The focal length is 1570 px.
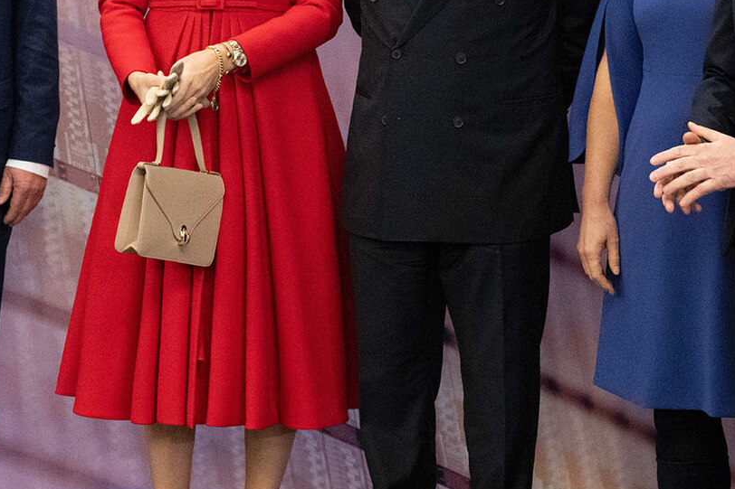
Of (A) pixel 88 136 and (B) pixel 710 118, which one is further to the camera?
(A) pixel 88 136

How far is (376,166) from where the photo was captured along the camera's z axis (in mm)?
3273

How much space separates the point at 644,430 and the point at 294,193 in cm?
121

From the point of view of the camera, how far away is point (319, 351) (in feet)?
11.4

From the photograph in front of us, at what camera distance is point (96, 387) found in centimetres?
345

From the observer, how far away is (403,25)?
323 centimetres

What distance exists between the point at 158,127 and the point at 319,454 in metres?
1.26

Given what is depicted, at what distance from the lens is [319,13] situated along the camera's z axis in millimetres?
3372

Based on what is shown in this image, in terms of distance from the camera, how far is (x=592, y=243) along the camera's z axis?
3324mm

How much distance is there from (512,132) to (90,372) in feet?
3.50

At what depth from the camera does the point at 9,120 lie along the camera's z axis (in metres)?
3.71

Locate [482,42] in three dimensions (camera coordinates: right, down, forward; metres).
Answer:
(0.23, -0.41, 3.20)

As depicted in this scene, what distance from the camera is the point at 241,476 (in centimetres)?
424

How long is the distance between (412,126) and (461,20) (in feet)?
0.78

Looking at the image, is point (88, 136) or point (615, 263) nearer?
point (615, 263)

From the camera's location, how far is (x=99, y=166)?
4169 mm

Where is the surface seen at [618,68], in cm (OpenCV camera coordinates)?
(52, -37, 330)

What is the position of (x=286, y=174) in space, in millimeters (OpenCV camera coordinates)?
(-177, -152, 3423)

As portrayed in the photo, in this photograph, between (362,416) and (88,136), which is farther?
(88,136)

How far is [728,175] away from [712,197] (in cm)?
34

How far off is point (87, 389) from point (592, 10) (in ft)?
4.48
